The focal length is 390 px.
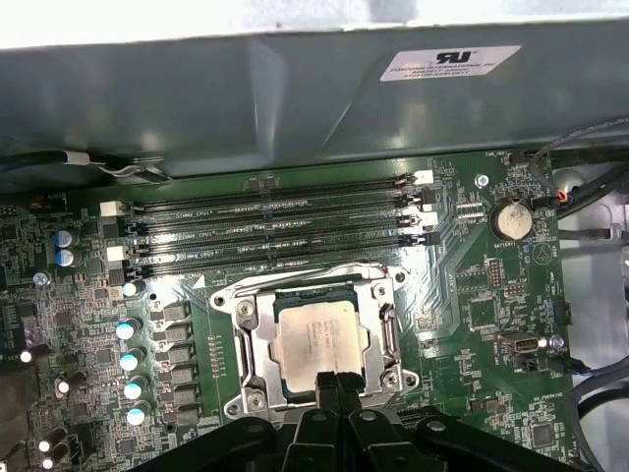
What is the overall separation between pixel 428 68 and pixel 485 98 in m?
0.04

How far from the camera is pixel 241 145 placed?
16.1cm

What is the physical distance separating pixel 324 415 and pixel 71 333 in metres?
0.14

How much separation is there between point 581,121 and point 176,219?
0.626ft

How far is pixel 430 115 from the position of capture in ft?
0.45

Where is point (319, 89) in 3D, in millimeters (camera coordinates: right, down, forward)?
(2, -40, 104)

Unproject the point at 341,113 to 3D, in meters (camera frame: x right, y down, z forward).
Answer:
(0.009, -0.041, 0.126)

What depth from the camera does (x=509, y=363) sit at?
215mm

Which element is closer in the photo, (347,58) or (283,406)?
(347,58)

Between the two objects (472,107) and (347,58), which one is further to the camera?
(472,107)

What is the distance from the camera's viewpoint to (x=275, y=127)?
0.13 metres

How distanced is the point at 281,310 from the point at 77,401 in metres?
0.11

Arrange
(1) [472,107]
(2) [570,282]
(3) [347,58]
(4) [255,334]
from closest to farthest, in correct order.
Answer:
1. (3) [347,58]
2. (1) [472,107]
3. (4) [255,334]
4. (2) [570,282]

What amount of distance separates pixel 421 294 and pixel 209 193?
12.2cm

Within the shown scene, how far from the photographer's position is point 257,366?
0.19 m

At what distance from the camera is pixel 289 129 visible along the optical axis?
0.447 feet

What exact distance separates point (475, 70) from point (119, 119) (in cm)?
10.3

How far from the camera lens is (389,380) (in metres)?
0.20

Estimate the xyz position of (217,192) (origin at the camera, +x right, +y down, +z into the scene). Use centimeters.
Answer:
(-4.7, -2.4, 19.4)

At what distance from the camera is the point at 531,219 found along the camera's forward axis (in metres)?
0.21

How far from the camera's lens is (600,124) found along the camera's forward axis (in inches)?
6.93

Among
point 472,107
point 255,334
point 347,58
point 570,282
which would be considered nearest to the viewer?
point 347,58
